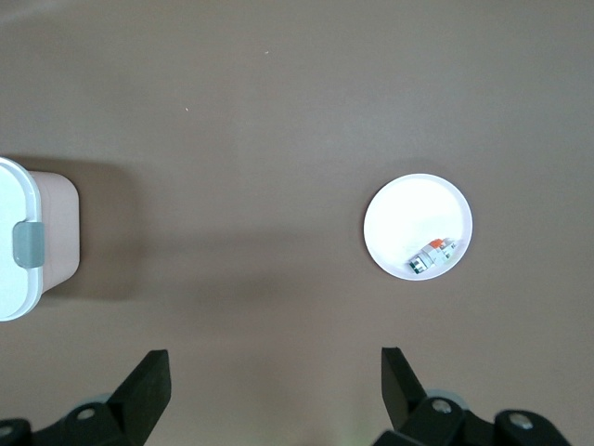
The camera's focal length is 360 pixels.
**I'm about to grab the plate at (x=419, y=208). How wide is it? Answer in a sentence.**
It's about 18 centimetres across.

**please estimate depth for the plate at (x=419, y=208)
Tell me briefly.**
Roughly 62 centimetres from the viewpoint.

